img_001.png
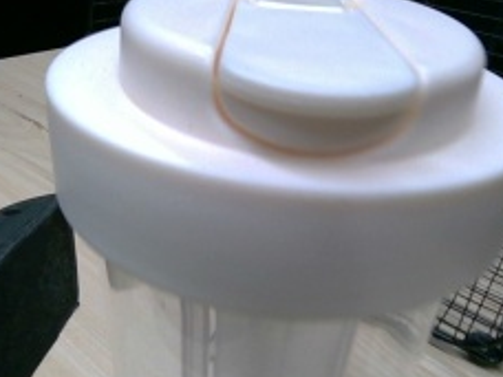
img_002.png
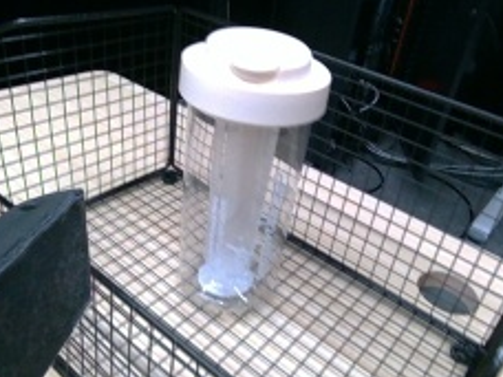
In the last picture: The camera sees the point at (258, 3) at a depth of 1548 mm.
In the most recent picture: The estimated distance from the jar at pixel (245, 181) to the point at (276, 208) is 30 mm.
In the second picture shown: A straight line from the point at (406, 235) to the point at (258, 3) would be 1285 mm long.
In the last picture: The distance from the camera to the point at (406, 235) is 445 mm.
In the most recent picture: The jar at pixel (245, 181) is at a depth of 267 mm.
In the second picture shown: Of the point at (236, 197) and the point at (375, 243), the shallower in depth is the point at (236, 197).
